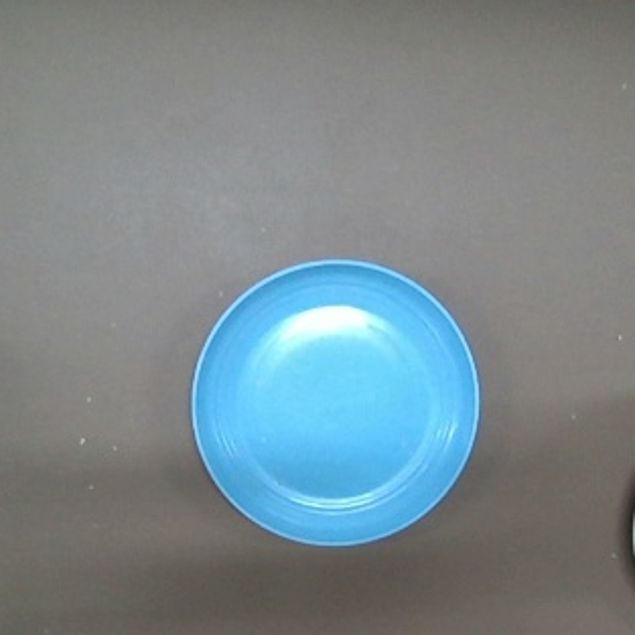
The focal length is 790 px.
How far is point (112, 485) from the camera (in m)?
0.563
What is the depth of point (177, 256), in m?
0.548
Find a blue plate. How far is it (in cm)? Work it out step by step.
Pixel: (335, 384)
Edges: (193, 402), (477, 402)
Size in pixels = 477 - 193 = 284 px
Physical size: about 19.9 cm
Depth = focal length * physical size / size in pixels = 790 * 19.9 / 284 = 55.4 cm
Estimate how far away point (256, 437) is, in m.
0.558
